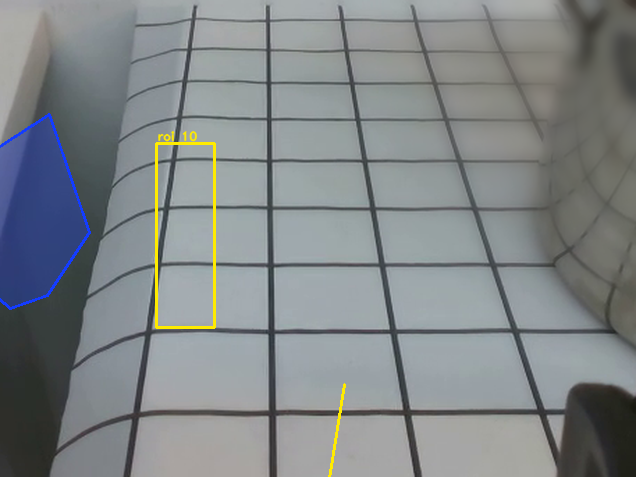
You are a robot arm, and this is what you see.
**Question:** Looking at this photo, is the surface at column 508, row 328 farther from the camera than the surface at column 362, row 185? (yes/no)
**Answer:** No

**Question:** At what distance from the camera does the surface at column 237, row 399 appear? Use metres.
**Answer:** About 0.321 m

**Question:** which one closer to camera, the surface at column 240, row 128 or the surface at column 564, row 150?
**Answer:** The surface at column 564, row 150

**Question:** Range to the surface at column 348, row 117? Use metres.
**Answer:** About 0.477 m

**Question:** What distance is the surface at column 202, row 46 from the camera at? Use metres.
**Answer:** About 0.535 m

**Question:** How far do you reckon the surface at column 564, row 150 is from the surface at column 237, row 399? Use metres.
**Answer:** About 0.167 m

